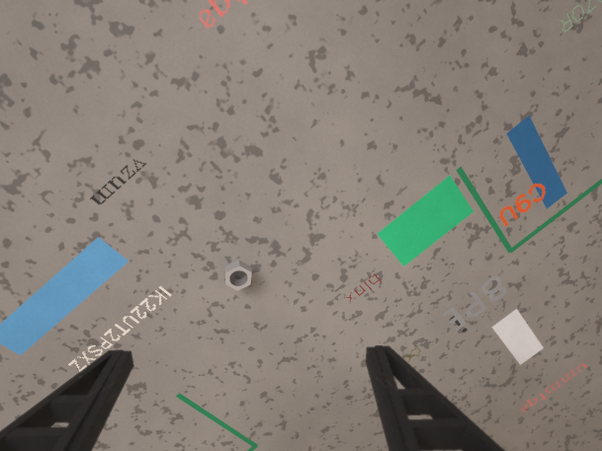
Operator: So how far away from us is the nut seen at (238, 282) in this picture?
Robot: 17.0 cm.
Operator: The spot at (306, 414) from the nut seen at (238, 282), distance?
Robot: 8.6 cm.
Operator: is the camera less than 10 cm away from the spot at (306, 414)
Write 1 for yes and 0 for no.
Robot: 0
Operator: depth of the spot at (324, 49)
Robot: 14.3 cm.
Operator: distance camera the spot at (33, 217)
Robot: 14.6 cm.
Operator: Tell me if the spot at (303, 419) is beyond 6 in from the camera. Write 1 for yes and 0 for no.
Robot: 1
